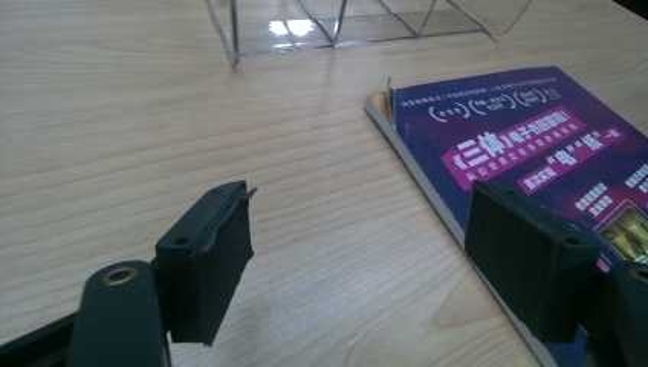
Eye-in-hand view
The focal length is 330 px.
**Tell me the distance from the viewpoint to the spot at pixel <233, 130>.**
189 millimetres

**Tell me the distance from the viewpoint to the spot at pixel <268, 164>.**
178 millimetres

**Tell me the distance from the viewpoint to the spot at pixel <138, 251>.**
141 millimetres

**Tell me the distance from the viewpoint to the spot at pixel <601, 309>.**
64 millimetres

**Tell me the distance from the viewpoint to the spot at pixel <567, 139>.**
215 millimetres

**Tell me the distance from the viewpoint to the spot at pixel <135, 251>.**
141 millimetres

